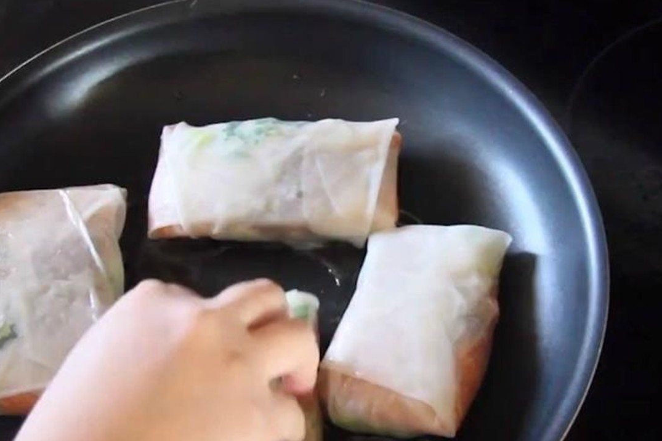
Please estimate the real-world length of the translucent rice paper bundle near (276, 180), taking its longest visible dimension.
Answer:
Around 3.8 inches, longest side.
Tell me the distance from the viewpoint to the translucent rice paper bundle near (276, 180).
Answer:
That's 23.4 inches.
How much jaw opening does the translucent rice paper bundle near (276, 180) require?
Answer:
1.9 inches, roughly.
